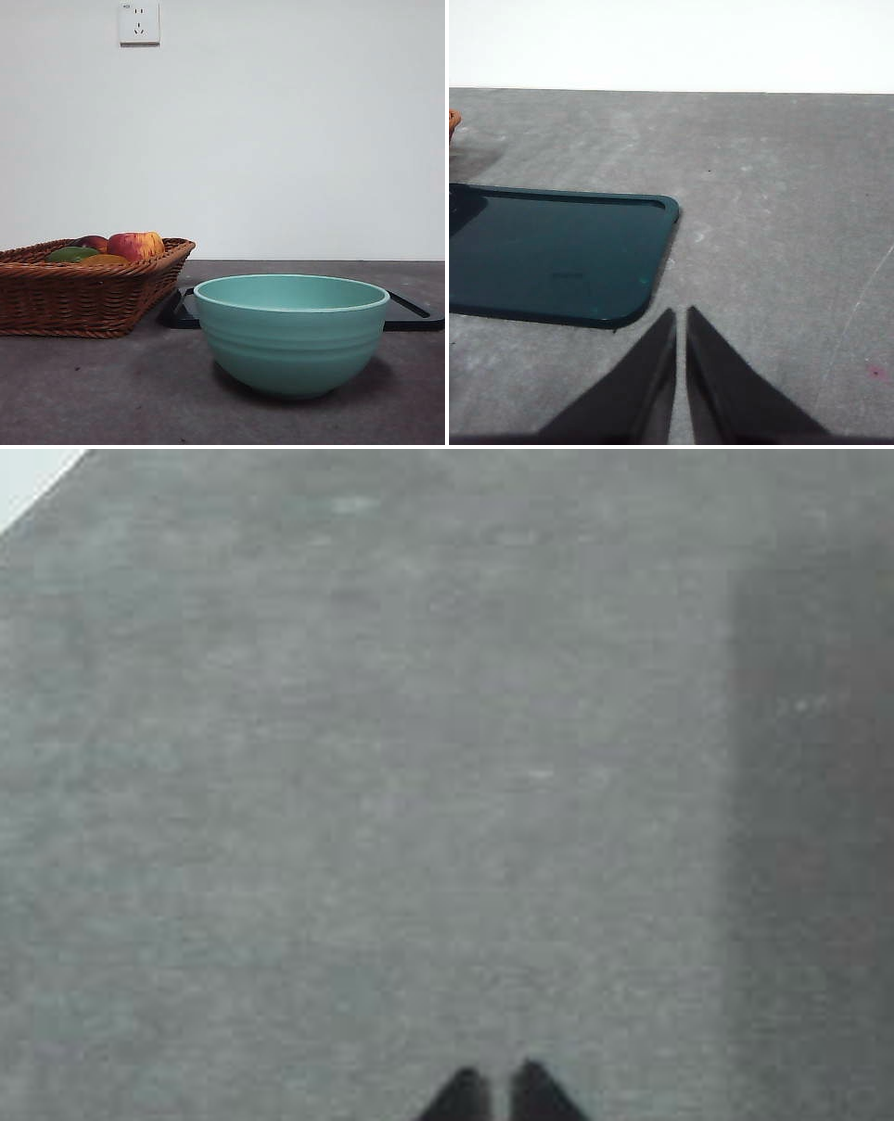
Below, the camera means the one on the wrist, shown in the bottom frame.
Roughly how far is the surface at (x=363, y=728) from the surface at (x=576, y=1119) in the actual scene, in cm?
29.8cm
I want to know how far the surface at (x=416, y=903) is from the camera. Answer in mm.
333mm
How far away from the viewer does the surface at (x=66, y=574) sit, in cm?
51.3cm
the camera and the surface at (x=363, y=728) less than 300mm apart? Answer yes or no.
no
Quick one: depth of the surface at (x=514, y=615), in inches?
18.0in
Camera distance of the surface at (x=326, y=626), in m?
0.459m
